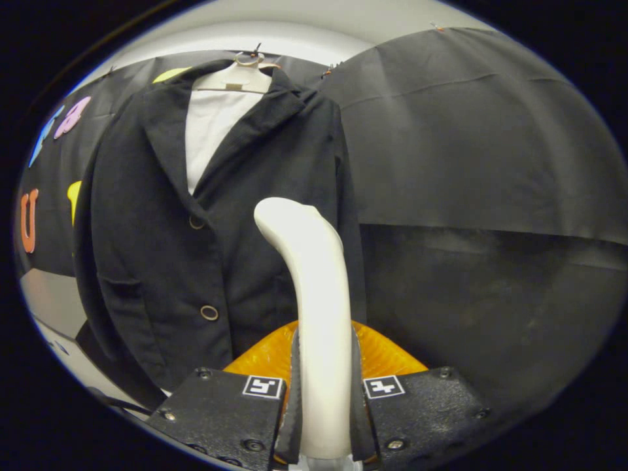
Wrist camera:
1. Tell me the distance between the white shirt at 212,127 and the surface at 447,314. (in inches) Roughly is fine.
20 in
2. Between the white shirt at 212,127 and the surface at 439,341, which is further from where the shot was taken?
the surface at 439,341
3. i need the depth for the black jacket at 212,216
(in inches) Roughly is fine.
8 in
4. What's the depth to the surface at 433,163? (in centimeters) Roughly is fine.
31 cm
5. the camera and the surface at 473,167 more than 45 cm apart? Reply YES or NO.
NO
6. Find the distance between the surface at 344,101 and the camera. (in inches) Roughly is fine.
20 in
